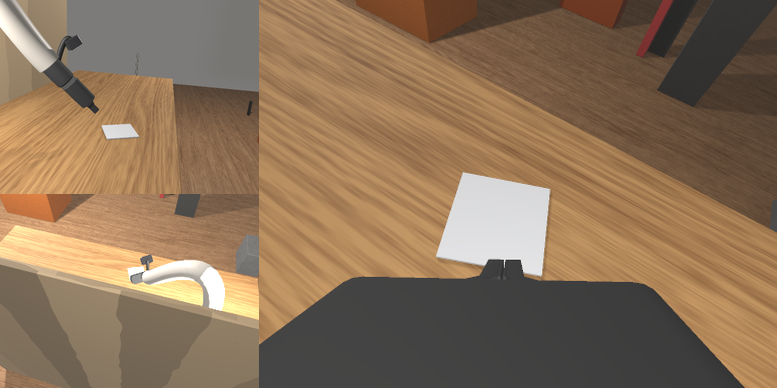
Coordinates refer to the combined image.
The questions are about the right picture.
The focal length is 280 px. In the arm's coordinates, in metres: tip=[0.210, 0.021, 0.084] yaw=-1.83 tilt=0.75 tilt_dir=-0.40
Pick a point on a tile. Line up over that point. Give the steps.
Tile: pixel (497, 224)
Spot straight below the gripper: (496, 299)
Offset right in the picture: about -0.004 m
Offset up in the picture: about 0.065 m
Picture right, in the arm's axes = (cos(yaw), sin(yaw)) = (cos(-1.83), sin(-1.83)) = (-0.256, -0.967)
Picture up, in the arm's axes = (-sin(yaw), cos(yaw)) = (0.967, -0.256)
Move = offset right * picture right + offset up * picture up = -0.004 * (-0.256, -0.967) + 0.065 * (0.967, -0.256) = (0.064, -0.013) m
Goal = tip + move = (0.210, 0.021) + (0.064, -0.013) = (0.274, 0.008) m
Distance to move = sqrt(0.064^2 + (-0.013)^2) = 0.065 m
Already lined up (within 0.02 m)? 0.065 >= 0.02, so no
